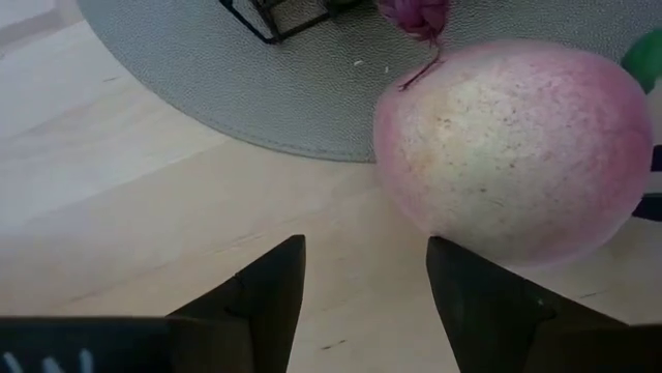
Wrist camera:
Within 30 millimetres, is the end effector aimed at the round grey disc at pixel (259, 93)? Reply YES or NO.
NO
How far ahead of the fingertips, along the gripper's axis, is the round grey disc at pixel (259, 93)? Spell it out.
sixty-three millimetres
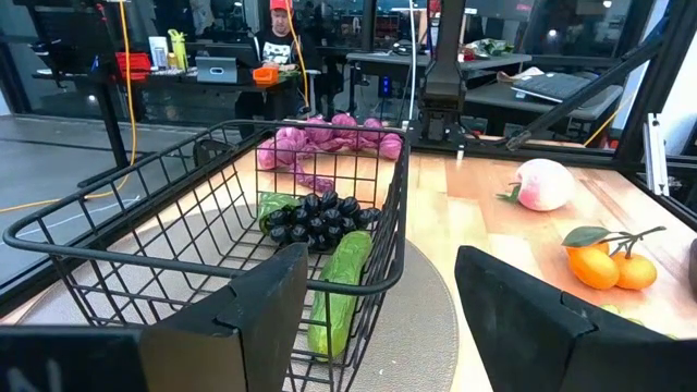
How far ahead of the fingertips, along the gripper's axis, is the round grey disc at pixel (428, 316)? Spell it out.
one hundred seventy-seven millimetres
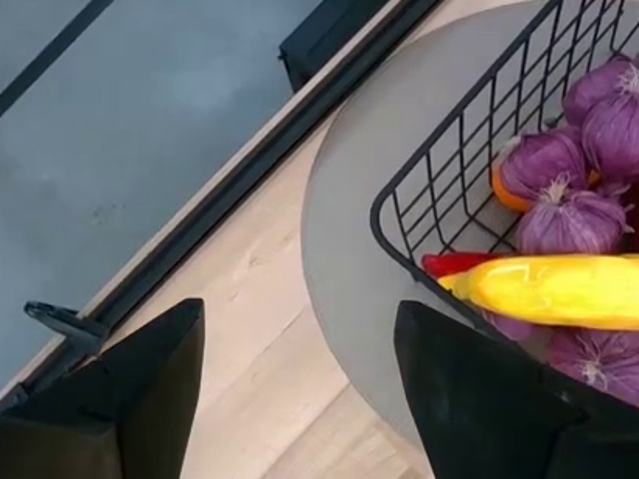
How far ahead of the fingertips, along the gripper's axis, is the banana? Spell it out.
one hundred nine millimetres
